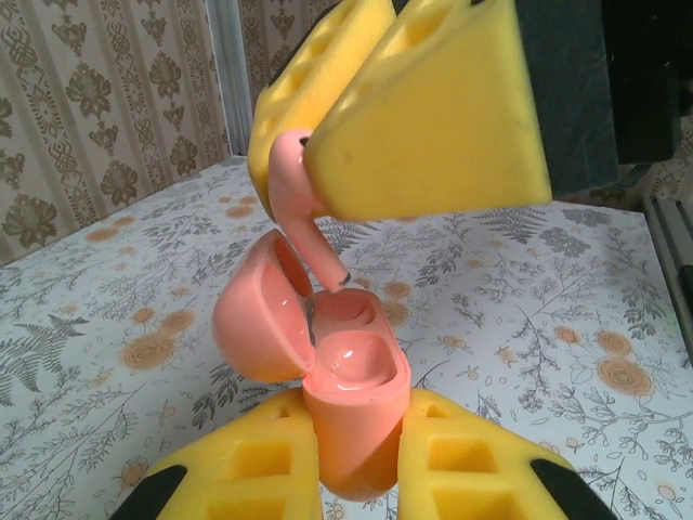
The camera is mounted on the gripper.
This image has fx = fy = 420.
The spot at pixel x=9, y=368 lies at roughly 356mm from the camera.
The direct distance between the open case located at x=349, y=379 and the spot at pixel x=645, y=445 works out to 304mm.
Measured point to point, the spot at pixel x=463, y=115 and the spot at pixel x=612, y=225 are 592mm apart.
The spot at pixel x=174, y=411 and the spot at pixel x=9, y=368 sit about 164mm from each other.
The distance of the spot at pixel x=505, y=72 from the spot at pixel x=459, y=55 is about 7mm.
